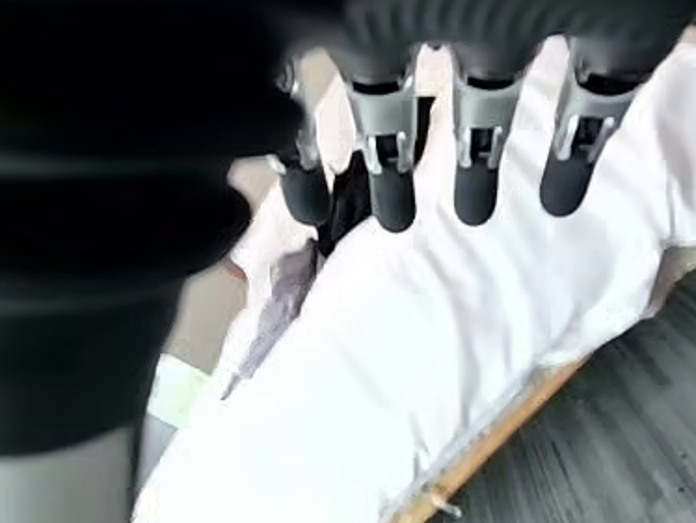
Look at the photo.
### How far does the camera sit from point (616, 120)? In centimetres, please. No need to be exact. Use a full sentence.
Point (616, 120) has a depth from the camera of 13 centimetres.

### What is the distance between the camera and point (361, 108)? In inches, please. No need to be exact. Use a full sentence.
Point (361, 108) sits 6 inches from the camera.

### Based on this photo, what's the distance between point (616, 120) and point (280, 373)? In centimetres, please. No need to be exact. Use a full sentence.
The estimated distance from point (280, 373) to point (616, 120) is 59 centimetres.

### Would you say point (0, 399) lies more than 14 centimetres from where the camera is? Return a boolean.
false

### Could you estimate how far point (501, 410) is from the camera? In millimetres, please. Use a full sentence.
From where the picture was taken, point (501, 410) is about 616 millimetres away.

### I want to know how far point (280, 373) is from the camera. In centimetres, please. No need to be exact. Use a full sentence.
Point (280, 373) lies at roughly 68 centimetres from the camera.

